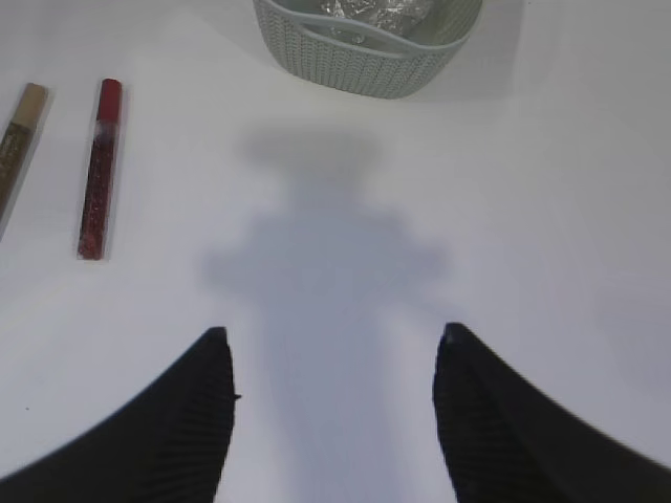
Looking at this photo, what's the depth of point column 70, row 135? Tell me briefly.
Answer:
About 367 mm.
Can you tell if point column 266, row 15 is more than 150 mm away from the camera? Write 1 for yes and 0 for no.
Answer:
1
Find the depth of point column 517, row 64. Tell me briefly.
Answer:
Close to 427 mm.
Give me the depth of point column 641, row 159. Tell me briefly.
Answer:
418 mm, roughly.
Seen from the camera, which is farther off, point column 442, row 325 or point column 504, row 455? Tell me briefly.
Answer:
It would be point column 442, row 325.
